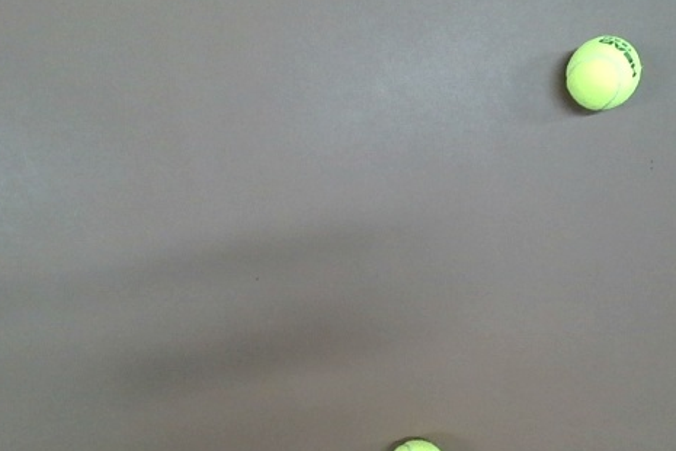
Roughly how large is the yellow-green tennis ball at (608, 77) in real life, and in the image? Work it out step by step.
Physical size ≈ 6.5 cm
Endpoints: (579, 48), (628, 98)
Apparent size = √((628 − 579)² + (98 − 48)²) = 70 px
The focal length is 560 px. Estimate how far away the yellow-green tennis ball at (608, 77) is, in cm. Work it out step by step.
Depth = focal length × physical size / apparent size = 560 × 6.5 / 70 = 52.0 cm
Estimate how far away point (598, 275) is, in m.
0.609
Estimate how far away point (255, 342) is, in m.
0.616
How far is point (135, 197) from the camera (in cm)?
57.8
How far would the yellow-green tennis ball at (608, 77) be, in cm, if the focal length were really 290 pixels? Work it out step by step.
Depth = focal length × physical size / apparent size = 290 × 6.5 / 70 = 26.9 cm
